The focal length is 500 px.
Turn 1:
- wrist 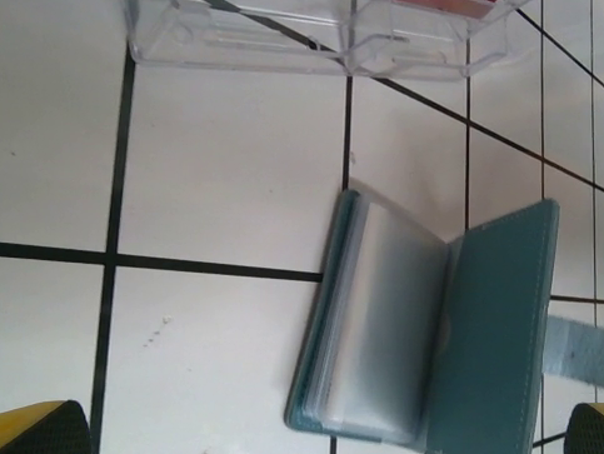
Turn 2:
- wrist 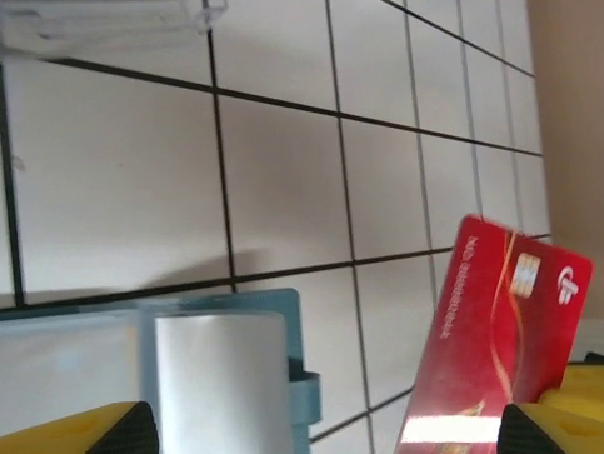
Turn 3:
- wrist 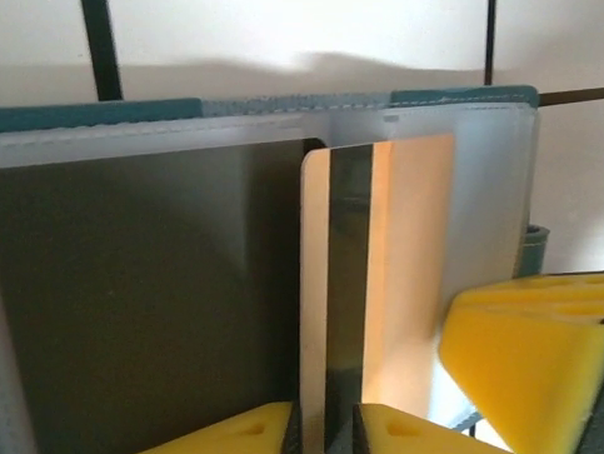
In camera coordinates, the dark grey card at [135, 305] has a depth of 2.9 inches.
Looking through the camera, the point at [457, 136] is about 4.2 inches away.
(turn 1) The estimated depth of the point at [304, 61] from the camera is 8.4 inches.
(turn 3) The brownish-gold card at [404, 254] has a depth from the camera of 4.0 inches.
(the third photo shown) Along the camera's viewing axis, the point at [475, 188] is 4.6 inches out.
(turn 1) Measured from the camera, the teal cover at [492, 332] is 7.6 inches away.
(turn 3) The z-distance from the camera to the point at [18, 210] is 2.4 inches.
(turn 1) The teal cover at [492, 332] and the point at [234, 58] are 5.8 inches apart.
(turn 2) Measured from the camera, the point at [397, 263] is 14.3 inches away.
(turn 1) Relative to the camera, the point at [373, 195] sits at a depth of 9.2 inches.
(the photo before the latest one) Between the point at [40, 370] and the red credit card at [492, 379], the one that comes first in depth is the red credit card at [492, 379].
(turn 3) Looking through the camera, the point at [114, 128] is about 2.7 inches away.
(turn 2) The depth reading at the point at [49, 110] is 8.0 inches.
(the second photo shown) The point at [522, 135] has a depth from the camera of 22.4 inches.
